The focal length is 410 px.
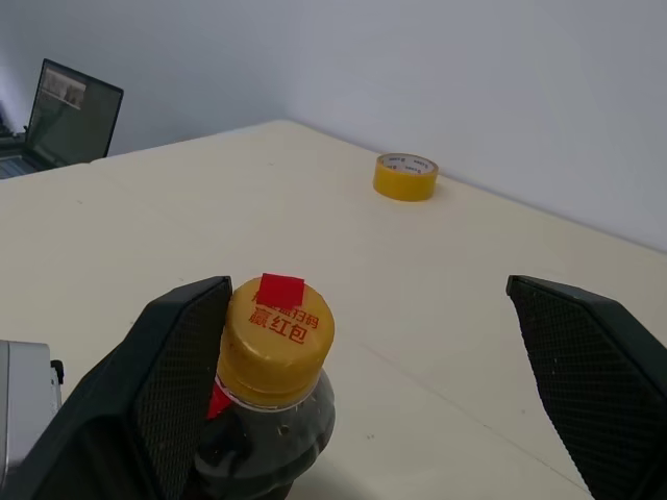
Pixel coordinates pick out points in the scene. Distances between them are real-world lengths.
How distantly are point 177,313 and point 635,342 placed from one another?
7.7 centimetres

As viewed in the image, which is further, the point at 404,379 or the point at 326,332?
the point at 404,379

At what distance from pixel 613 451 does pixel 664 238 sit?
0.55 m

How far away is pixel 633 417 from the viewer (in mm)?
63

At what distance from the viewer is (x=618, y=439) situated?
6.6 cm

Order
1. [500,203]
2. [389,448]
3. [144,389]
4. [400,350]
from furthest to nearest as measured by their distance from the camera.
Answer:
[500,203] → [400,350] → [389,448] → [144,389]

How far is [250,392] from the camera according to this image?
0.10 meters

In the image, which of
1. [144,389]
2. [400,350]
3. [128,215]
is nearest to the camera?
[144,389]

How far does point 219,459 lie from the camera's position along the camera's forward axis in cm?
11.1

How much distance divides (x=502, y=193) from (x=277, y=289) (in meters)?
0.55

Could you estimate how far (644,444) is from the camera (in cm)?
6.1

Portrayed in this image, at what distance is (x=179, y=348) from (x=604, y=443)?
0.242 ft

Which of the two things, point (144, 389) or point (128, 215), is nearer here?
point (144, 389)

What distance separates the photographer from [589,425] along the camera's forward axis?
0.236 ft

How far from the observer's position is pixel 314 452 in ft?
0.42

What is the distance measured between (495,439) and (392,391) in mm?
71

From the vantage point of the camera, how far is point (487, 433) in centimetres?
26.3

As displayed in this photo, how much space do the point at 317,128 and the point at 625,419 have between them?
0.71m

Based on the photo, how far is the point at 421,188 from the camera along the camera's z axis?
1.742ft

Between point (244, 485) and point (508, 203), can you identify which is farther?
point (508, 203)

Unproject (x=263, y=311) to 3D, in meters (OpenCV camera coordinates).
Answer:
(-0.016, 0.015, 0.101)

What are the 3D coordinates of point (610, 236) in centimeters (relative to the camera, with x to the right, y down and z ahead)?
(35.7, -1.6, 51.4)

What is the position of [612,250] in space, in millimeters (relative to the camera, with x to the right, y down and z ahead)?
(340, 1, 486)
